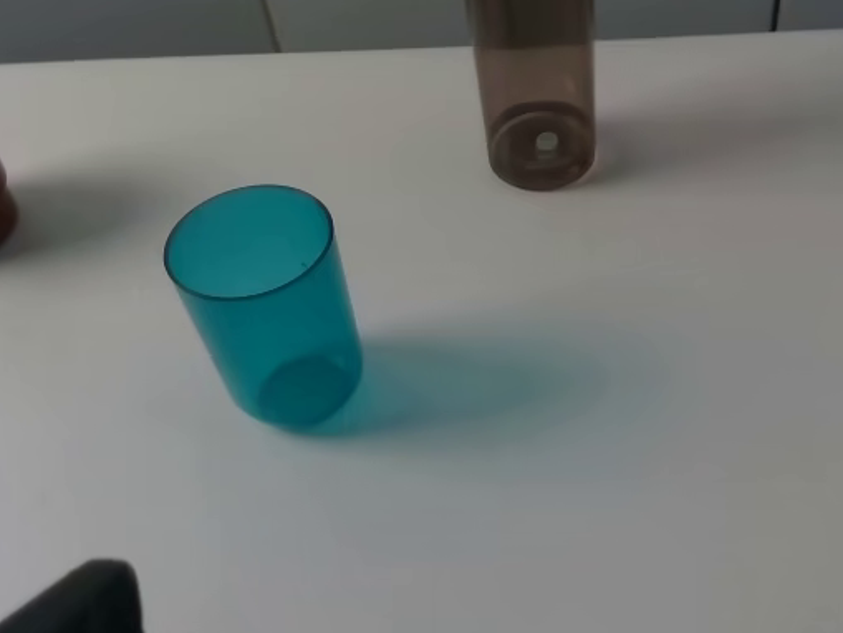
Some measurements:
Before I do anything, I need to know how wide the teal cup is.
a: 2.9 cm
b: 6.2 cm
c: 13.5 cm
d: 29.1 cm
b
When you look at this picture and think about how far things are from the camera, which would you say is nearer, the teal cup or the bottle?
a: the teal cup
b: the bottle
a
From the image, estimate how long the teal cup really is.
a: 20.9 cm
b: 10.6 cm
b
